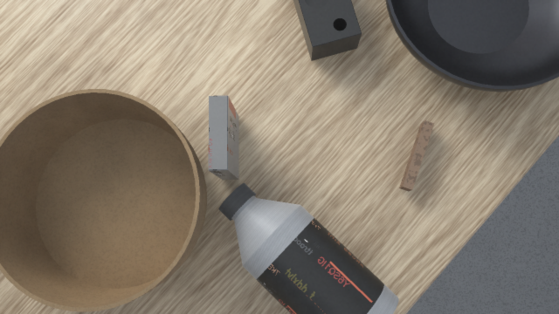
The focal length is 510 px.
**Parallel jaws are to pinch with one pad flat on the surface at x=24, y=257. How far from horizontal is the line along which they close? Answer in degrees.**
5

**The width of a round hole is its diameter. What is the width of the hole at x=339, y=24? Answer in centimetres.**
1

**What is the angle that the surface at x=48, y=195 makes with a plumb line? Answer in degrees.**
90

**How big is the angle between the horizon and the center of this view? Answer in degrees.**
81

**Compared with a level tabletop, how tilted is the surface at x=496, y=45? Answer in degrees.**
1

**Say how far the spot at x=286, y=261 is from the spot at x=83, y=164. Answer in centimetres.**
21

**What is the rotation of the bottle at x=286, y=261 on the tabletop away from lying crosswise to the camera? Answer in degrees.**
44

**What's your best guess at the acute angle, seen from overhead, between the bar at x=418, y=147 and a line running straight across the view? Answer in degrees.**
70

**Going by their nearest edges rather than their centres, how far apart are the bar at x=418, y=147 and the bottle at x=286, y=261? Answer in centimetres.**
7

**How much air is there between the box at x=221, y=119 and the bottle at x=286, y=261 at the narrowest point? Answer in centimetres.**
1

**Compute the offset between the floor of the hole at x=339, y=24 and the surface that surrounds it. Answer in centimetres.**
2

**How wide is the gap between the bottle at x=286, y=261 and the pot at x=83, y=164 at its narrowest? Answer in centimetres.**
1

